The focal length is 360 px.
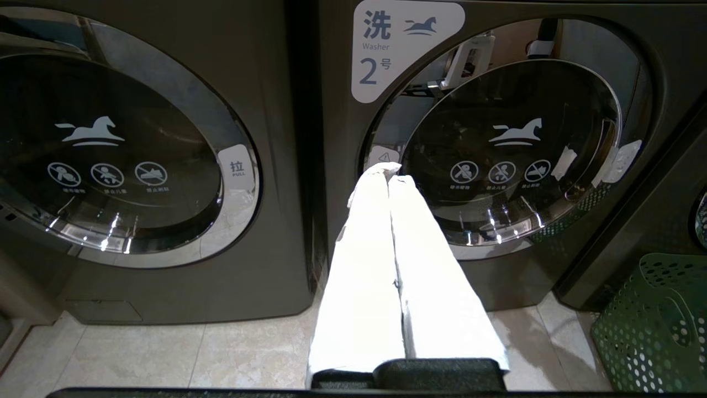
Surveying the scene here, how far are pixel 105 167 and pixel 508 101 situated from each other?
0.71 metres

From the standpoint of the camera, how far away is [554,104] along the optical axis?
62.2 centimetres

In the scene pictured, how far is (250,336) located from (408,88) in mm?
832

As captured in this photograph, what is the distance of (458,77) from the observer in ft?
1.86

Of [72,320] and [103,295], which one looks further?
[72,320]

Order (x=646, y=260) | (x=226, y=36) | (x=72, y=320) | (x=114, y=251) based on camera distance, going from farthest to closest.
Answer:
1. (x=72, y=320)
2. (x=646, y=260)
3. (x=114, y=251)
4. (x=226, y=36)

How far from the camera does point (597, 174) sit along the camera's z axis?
0.74m

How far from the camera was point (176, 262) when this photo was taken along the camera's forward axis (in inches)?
32.94

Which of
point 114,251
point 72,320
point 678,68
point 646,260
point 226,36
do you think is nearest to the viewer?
point 226,36

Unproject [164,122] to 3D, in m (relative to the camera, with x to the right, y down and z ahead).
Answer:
(-0.311, -0.132, 0.604)

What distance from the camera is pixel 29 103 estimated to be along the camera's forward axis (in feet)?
1.87

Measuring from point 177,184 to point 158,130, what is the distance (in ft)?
0.39

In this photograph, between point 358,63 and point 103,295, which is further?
point 103,295

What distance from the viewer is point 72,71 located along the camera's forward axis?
535 mm

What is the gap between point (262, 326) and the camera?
1.07 meters

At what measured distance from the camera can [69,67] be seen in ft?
1.74

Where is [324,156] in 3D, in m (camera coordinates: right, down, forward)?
(-0.053, -0.088, 0.703)

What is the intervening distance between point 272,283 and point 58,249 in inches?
18.37

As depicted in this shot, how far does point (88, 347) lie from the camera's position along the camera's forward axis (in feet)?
3.35

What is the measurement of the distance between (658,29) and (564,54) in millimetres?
128

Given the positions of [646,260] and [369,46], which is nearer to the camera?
[369,46]

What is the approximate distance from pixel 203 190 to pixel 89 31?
309 mm

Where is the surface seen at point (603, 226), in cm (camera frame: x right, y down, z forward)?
(63.4, 5.9, 91.3)
